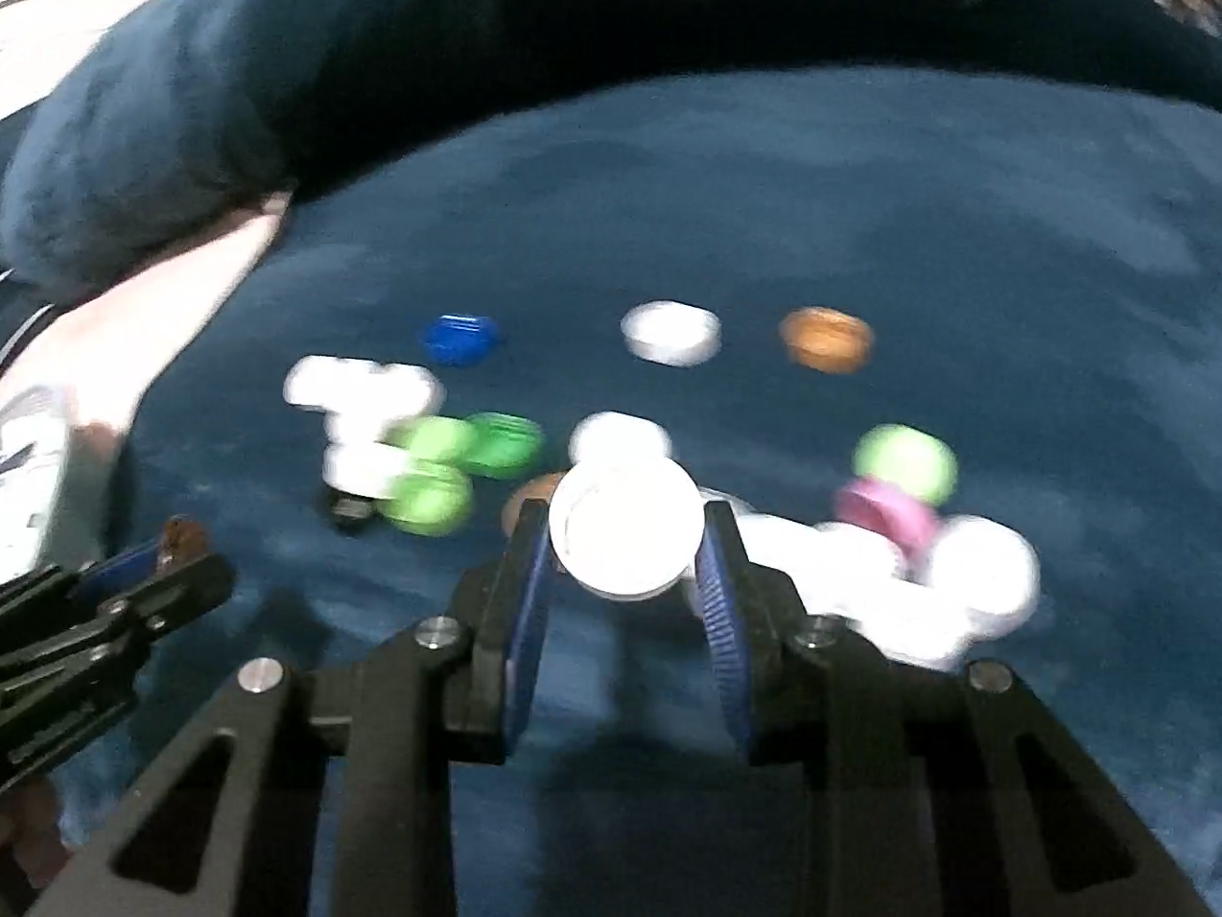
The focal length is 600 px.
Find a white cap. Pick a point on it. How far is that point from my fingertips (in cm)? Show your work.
Where the fingertips would meet: at (621, 549), depth ≈ 12.9 cm
White cap: at (628, 525), depth ≈ 11.7 cm
Forward = object depth − fingertip depth = 11.7 − 12.9 = -1.2 cm
Right of the fingertips ≈ 0.1 cm
Down from the fingertips ≈ -0.9 cm
Total distance = √(forward² + right² + down²) = √((-1.2)² + 0.1² + (-0.9)²) = 1.5 cm
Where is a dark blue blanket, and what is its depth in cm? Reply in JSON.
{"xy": [1097, 287], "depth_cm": 23.8}
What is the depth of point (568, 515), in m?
0.118
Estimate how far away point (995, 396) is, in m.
0.214
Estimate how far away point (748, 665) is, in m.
0.075
